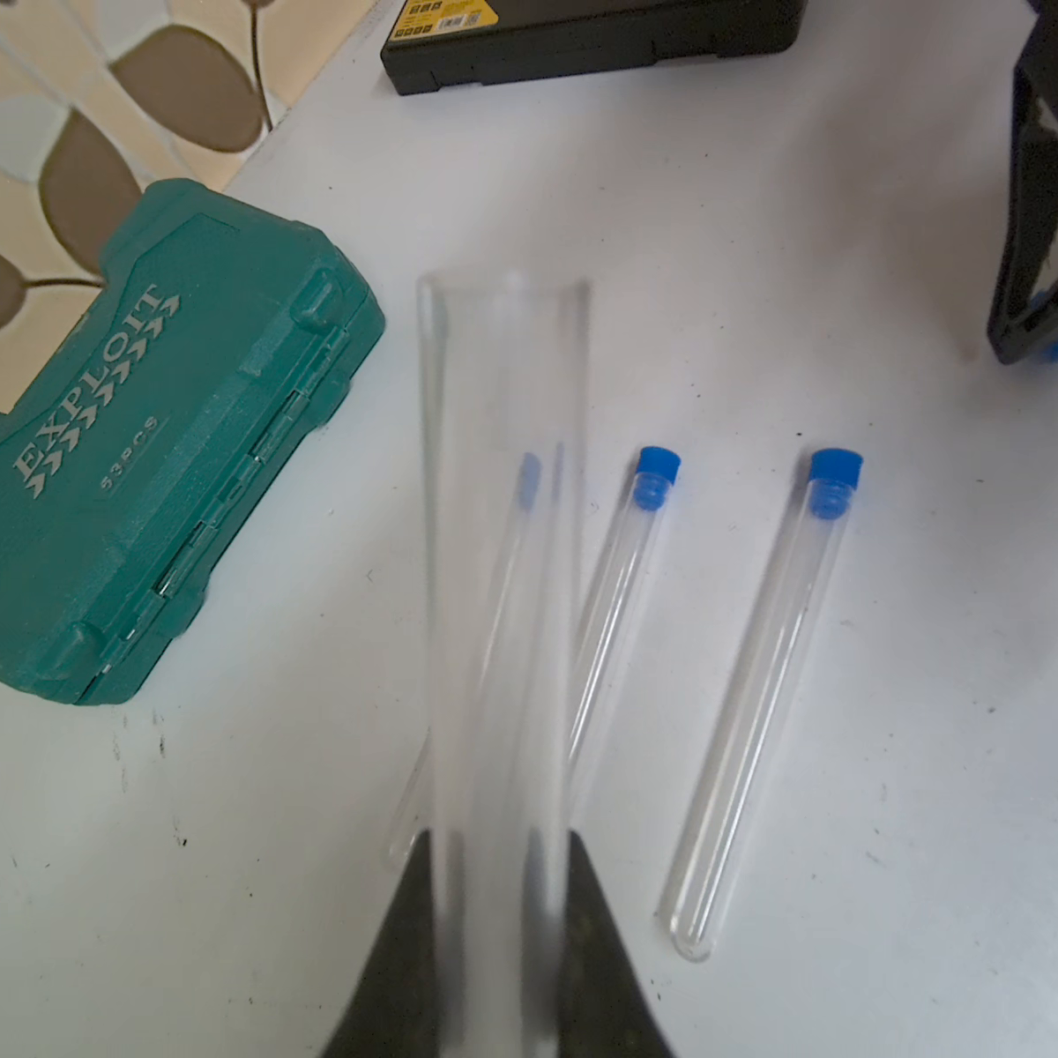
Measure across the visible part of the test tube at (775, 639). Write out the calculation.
Real size: about 16.1 cm
Opposite edges: (679, 952), (835, 449)
Size in the image = sqrt((835 - 679)^2 + (952 - 449)^2) = 527 px
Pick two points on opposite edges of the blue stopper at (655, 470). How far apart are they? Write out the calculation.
Real size: about 2.3 cm
Opposite edges: (643, 508), (663, 448)
Size in the image = sqrt((663 - 643)^2 + (508 - 448)^2) = 63 px
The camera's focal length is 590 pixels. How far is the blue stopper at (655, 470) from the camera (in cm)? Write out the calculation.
Distance = focal length * real size / size in the image = 590 * 2.3 / 63 = 21.5 cm
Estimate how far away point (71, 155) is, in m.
0.384
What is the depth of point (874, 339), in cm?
22.3
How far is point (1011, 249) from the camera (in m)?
0.185
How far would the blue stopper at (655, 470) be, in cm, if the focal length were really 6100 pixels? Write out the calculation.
Distance = focal length * real size / size in the image = 6100 * 2.3 / 63 = 222.7 cm
